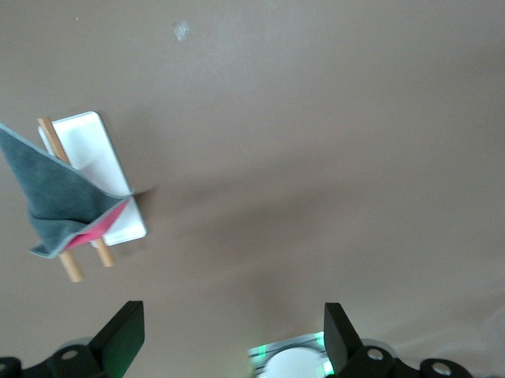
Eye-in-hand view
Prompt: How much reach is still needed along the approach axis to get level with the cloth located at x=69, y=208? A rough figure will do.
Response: 28 centimetres

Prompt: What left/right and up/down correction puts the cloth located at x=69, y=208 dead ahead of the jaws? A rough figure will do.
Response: Left: 26 centimetres, up: 2 centimetres

